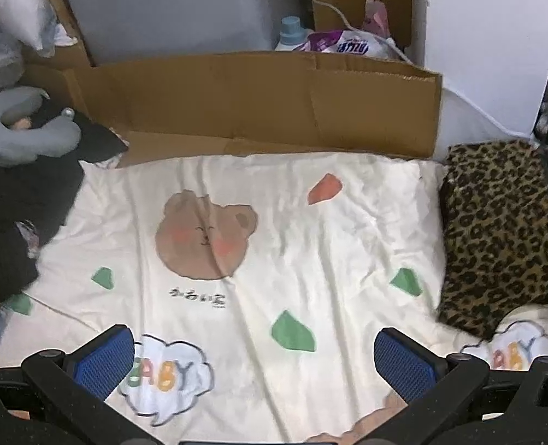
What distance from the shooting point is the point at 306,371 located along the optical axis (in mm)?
555

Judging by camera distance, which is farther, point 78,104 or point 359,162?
point 78,104

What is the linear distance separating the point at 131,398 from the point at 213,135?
2.003 feet

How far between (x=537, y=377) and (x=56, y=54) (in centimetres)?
104.6

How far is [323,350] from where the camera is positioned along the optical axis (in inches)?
22.45

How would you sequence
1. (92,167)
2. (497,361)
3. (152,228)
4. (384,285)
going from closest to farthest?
(497,361)
(384,285)
(152,228)
(92,167)

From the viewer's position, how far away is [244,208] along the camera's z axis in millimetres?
766

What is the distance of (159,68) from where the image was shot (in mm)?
836

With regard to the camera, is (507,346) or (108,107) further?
(108,107)

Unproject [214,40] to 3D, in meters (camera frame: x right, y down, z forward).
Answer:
(-0.123, -0.382, 0.798)

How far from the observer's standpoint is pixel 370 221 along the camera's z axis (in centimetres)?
70.0

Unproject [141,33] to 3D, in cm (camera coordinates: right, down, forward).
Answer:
(-29.0, -42.3, 81.0)

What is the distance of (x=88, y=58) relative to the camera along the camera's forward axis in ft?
2.890

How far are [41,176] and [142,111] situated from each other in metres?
0.298

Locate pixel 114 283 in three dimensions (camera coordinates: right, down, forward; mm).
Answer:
(-290, 109, 704)

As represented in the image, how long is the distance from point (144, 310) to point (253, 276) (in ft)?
0.634

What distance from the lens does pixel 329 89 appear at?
72.1cm

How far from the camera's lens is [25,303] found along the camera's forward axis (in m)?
0.690

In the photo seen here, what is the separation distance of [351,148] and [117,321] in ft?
1.843

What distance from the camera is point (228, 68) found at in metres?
0.781

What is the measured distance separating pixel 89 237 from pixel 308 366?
507 mm

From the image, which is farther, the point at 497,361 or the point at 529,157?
the point at 529,157

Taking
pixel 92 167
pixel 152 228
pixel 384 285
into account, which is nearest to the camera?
pixel 384 285
